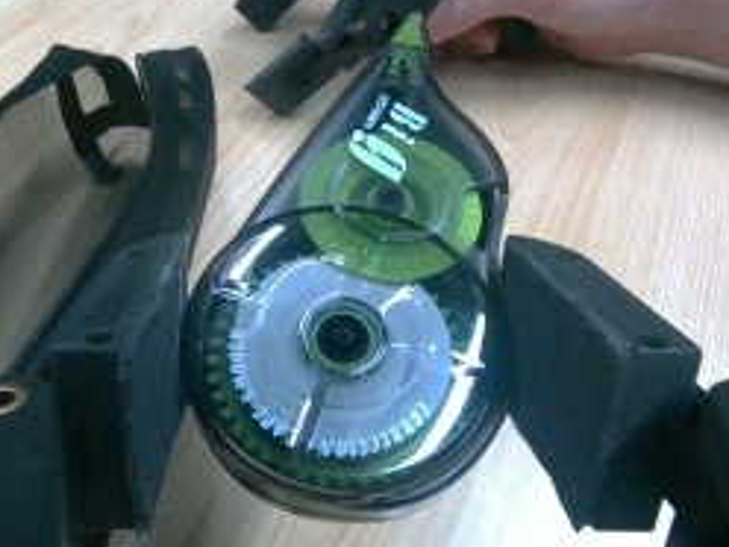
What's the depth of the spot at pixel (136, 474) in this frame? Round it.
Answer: 7 cm.
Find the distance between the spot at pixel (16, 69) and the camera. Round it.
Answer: 32 cm.
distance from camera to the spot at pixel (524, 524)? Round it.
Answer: 20 cm.
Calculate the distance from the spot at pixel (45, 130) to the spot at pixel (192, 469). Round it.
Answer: 15 cm.
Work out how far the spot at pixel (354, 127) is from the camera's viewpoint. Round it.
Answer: 11 cm.
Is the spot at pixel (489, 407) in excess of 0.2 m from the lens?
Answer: Nope.
